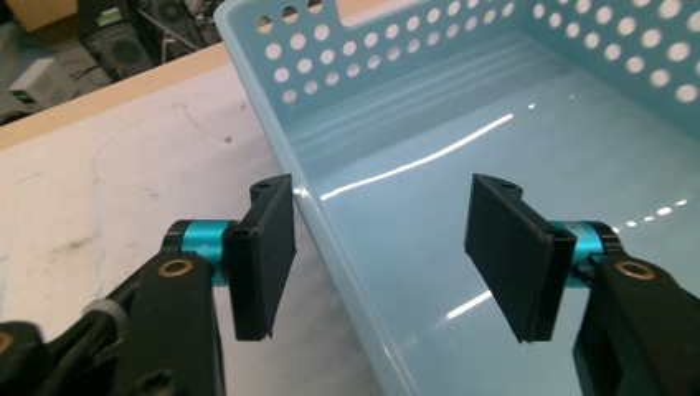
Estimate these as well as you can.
> If I'm looking through this camera, how far away is the basket floor @ (430, 124)?
a: 0.23m b: 0.11m
a
> Pixel (539, 236) is how far from the camera?
a: 0.12m b: 0.08m
b
> Could you tell me how far apart pixel (309, 200) and the basket floor @ (430, 124) really are?
a: 0.15m b: 0.67m c: 0.07m d: 0.31m
a
> How far away does pixel (294, 147) sit from the point where this was shot?
a: 0.42m b: 0.23m
b
> Is pixel (154, 40) at a shallower depth than pixel (116, 84)?
a: No b: Yes
a
> distance from camera to pixel (623, 106)?
a: 0.08m b: 0.13m c: 0.21m
c
> Next, the distance between pixel (294, 147) and pixel (539, 236).
a: 0.18m b: 0.74m c: 0.36m
a
